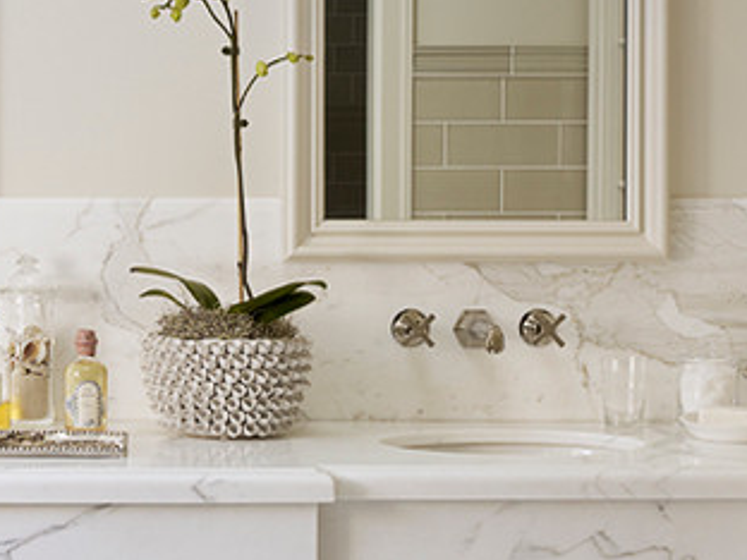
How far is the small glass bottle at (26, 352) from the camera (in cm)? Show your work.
Edge pixels: (26, 257), (34, 427)
True size ~ 26.0 cm
Size in pixels = sqrt((34 - 26)**2 + (427 - 257)**2) = 170 px
Focal length ~ 1790 px
Distance = focal length * true size / size in pixels = 1790 * 26.0 / 170 = 273.8 cm
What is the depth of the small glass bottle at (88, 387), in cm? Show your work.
Edge pixels: (86, 328), (85, 432)
True size ~ 15.6 cm
Size in pixels = sqrt((86 - 85)**2 + (432 - 328)**2) = 104 px
Distance = focal length * true size / size in pixels = 1790 * 15.6 / 104 = 268.5 cm
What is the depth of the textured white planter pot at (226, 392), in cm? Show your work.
Edge pixels: (143, 382), (309, 383)
True size ~ 23.8 cm
Size in pixels = sqrt((309 - 143)**2 + (383 - 382)**2) = 166 px
Distance = focal length * true size / size in pixels = 1790 * 23.8 / 166 = 256.6 cm
